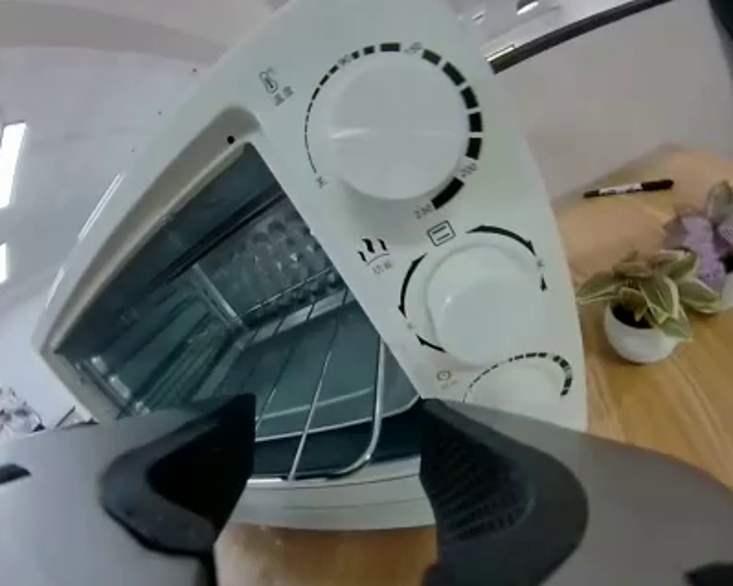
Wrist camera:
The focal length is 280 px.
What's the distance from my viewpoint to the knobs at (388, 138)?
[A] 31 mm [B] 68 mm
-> [B]
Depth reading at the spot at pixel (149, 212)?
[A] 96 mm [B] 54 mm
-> [A]
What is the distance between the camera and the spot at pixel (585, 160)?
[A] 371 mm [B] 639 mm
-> [A]
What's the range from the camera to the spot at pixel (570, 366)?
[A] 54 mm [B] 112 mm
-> [B]
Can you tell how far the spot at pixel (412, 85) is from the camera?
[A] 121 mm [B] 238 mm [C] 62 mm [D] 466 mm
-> [C]
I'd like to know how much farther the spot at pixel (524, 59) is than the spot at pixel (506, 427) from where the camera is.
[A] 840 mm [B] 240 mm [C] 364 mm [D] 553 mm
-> [B]
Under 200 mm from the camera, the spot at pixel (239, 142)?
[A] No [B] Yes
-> [B]
